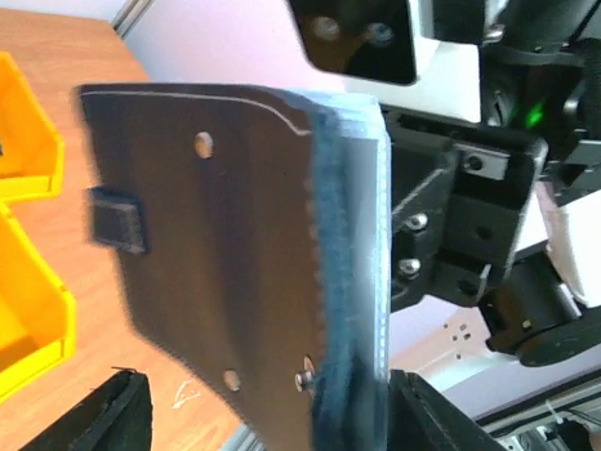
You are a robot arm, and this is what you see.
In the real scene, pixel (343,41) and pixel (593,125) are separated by 0.15 m, point to point.
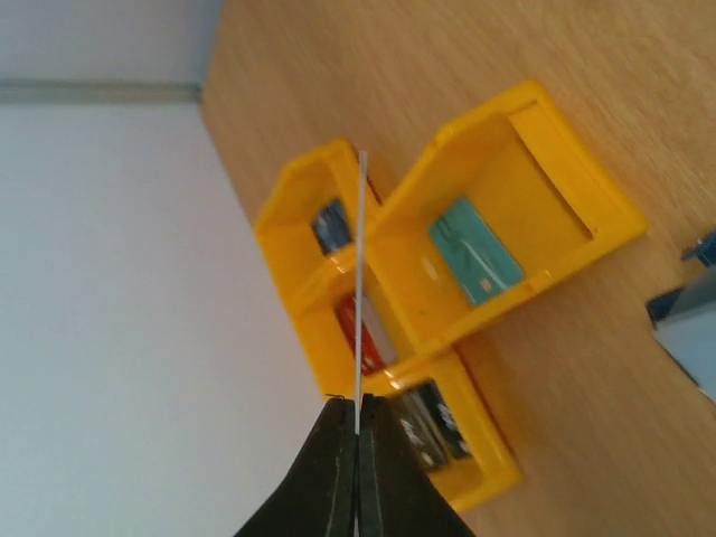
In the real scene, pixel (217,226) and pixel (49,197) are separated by 0.24 m, point to point.
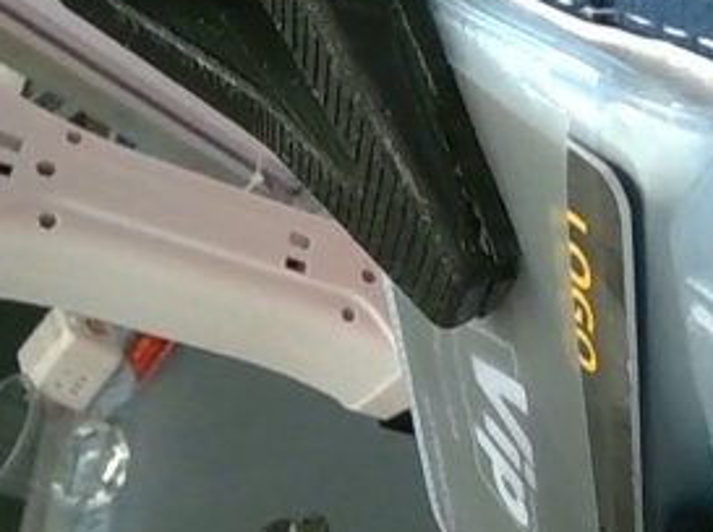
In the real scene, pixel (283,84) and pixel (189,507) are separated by 0.67 m, point to point.
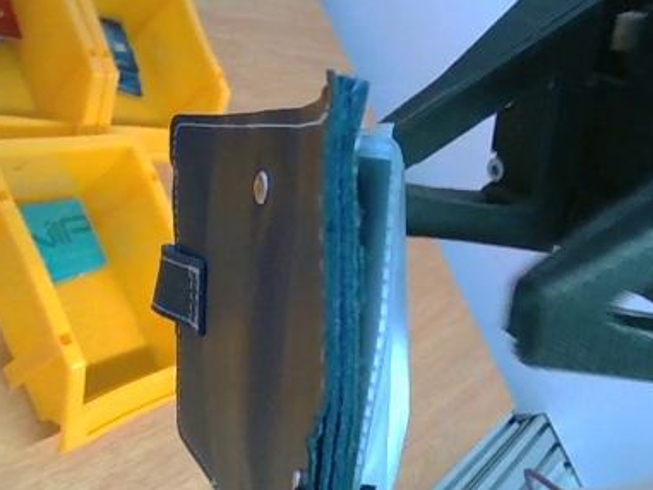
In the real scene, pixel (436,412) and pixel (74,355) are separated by 0.46 m, point to point.
